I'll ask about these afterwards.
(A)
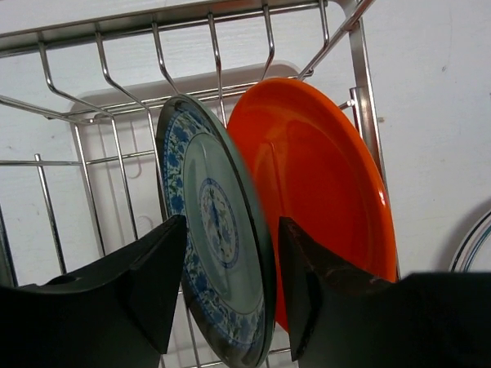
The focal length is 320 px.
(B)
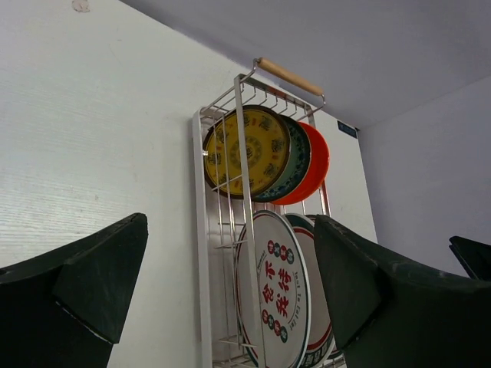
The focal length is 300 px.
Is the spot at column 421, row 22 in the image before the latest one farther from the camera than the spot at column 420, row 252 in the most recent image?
no
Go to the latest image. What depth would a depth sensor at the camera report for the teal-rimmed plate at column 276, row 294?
about 0.377 m
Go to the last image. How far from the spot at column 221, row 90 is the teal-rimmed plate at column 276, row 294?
about 0.419 m
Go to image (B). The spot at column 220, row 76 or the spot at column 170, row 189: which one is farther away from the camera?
the spot at column 220, row 76
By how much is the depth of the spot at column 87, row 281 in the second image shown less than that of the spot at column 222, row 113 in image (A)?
0.171 m
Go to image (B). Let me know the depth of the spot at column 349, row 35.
about 0.630 m
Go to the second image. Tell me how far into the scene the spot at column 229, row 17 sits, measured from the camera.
about 0.576 m
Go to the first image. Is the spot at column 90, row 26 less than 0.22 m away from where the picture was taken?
yes
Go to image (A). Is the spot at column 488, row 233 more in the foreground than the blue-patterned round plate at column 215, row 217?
no
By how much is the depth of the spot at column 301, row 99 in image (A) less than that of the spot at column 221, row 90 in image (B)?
0.473 m
